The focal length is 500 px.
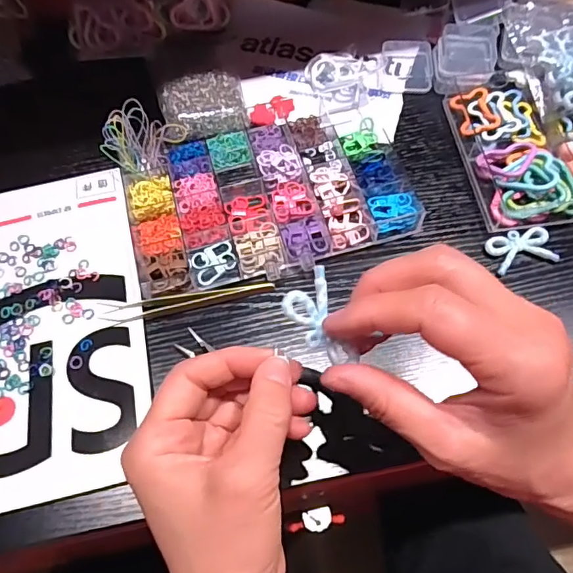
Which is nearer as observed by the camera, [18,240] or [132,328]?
[132,328]

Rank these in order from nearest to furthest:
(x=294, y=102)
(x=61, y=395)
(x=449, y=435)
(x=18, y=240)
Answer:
(x=449, y=435) → (x=61, y=395) → (x=18, y=240) → (x=294, y=102)

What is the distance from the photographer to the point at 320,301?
0.774ft

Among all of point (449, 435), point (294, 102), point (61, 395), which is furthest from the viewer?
point (294, 102)

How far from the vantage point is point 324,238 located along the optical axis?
0.368 metres

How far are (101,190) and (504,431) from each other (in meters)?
0.330

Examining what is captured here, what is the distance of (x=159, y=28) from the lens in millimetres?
455

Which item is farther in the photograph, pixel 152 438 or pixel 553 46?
pixel 553 46

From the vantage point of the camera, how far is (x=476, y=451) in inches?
8.28

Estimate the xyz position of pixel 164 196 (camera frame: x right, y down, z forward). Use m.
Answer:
(-0.093, -0.069, 0.382)

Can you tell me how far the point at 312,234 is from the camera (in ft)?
1.209

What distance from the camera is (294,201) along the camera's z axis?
0.378 m

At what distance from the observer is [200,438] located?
246mm

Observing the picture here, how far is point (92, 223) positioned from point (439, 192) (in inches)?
10.58

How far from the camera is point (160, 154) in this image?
1.315ft

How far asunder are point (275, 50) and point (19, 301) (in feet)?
1.023

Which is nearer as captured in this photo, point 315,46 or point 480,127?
point 480,127

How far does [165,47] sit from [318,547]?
2.830ft

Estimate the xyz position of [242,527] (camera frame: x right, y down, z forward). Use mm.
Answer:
(-18, 99, 206)

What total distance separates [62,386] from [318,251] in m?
0.196

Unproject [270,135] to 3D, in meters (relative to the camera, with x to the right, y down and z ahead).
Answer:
(-0.013, -0.125, 0.418)

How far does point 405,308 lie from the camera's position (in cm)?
20.2

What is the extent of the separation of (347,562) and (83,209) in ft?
2.734
